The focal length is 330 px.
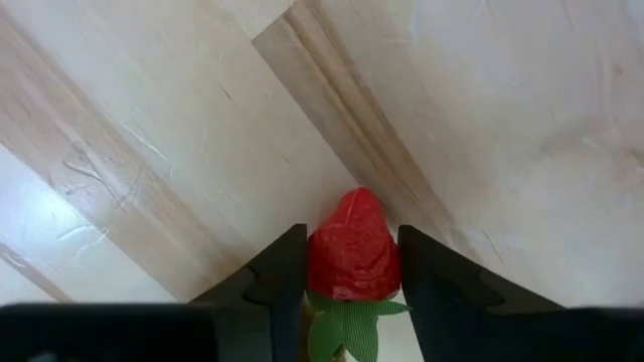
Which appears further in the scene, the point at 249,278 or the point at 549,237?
the point at 549,237

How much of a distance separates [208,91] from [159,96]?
16mm

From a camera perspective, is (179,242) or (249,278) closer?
(249,278)

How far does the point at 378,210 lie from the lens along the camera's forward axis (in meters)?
0.10

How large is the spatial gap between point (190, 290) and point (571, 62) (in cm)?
15.2

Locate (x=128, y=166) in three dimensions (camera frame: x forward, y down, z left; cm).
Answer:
(11.2, -0.6, 6.7)

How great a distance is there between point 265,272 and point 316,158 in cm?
4.6

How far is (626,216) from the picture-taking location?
0.11 meters

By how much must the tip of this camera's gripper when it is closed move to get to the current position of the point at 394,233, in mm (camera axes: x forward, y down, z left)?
(7, 0, -15)

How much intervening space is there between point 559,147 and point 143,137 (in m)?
0.13

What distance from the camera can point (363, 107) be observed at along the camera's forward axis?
0.326ft

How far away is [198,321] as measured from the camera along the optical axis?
3.5 cm

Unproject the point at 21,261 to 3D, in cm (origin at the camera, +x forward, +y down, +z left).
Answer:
(13.2, 3.2, 12.3)

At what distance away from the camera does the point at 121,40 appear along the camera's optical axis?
0.10 metres

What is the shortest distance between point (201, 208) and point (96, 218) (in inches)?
1.66

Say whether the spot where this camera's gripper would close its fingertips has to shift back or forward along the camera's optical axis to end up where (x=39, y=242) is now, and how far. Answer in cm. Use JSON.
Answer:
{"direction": "forward", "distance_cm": 1.8}

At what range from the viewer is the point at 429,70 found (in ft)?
0.31

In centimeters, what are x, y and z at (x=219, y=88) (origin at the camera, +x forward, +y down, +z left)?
(10.0, -2.9, 3.2)

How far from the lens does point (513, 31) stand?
89mm

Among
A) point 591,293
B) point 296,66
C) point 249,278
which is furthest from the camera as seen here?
point 591,293

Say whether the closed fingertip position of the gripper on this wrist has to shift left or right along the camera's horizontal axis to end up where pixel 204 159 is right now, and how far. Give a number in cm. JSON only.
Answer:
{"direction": "left", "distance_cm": 5.0}

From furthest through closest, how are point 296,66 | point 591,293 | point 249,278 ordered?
point 591,293 > point 296,66 > point 249,278

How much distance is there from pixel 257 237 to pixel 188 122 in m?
0.05

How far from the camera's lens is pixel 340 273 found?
94 millimetres

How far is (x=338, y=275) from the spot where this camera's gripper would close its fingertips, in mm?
18

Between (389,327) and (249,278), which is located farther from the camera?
(389,327)

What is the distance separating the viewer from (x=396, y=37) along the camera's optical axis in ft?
0.30
